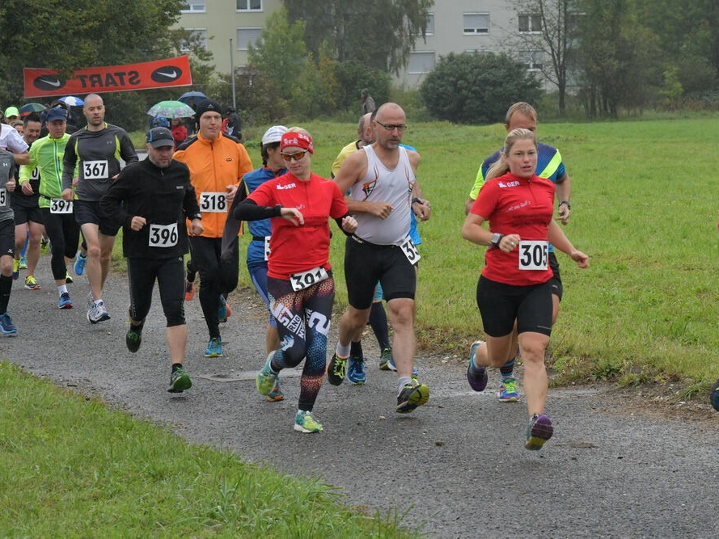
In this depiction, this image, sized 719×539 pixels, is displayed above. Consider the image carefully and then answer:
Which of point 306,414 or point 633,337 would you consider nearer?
point 306,414

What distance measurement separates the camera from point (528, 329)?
6.87 m

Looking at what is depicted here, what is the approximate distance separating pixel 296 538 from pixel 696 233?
43.4 feet

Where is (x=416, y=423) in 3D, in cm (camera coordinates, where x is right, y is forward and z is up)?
(38, 752, -103)

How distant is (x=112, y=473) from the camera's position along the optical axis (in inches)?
235

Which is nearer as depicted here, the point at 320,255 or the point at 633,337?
the point at 320,255

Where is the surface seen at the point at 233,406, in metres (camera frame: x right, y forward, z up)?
(-0.92, 8.21, -1.01)

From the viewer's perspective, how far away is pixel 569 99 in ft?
259

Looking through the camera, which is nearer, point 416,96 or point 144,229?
point 144,229

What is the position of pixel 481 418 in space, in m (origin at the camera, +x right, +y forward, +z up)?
(0.83, 7.58, -1.01)

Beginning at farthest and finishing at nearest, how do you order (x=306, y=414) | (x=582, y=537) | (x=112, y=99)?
(x=112, y=99) → (x=306, y=414) → (x=582, y=537)

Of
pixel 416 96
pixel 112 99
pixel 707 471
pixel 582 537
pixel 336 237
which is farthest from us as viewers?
pixel 416 96

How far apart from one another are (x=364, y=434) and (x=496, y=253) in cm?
145

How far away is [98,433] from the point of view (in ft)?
22.3

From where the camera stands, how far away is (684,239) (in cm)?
1634

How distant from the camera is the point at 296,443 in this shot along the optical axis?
23.4ft

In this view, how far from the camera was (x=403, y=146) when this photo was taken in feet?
28.0

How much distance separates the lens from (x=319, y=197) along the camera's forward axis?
300 inches

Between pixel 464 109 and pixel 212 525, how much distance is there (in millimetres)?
66769

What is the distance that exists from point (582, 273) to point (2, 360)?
707cm

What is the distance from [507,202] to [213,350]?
401 centimetres

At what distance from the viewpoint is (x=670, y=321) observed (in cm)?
1035

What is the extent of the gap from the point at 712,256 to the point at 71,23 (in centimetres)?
2980
